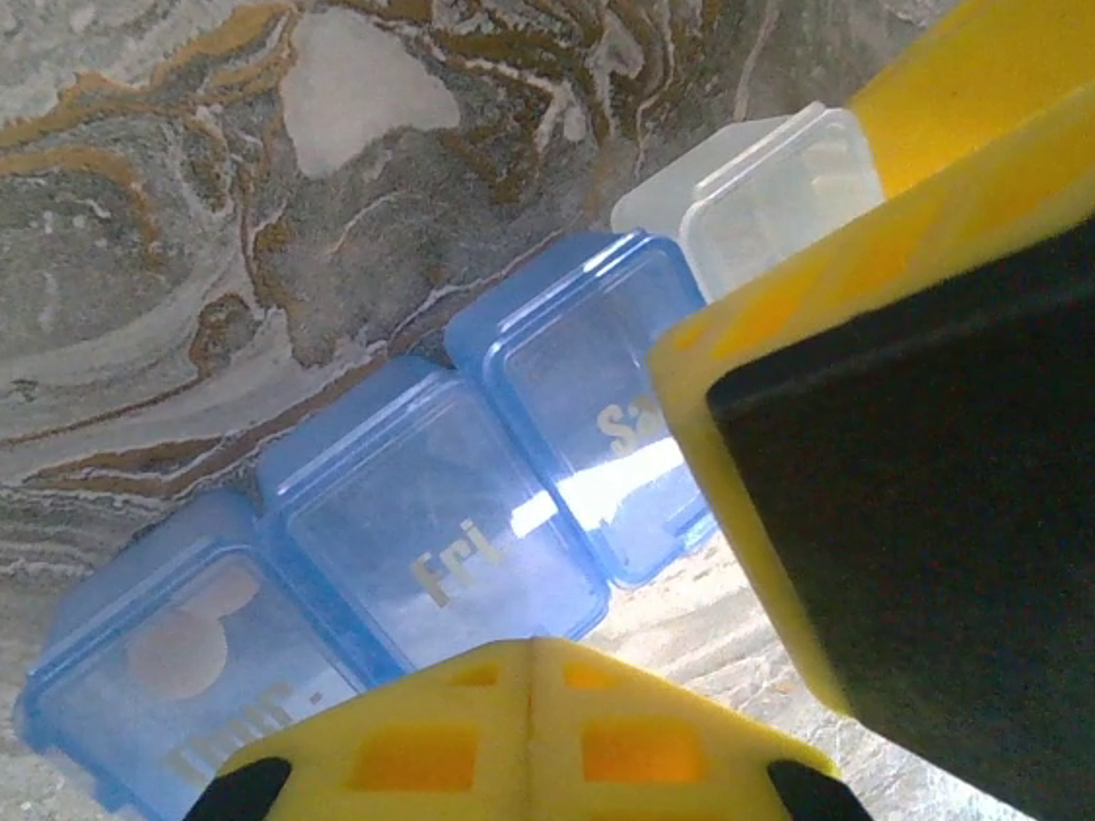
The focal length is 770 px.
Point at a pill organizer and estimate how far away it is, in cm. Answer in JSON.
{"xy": [405, 502], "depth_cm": 8.4}
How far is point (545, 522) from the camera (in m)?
0.089
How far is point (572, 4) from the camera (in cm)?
10.1
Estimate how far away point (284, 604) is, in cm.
8.0
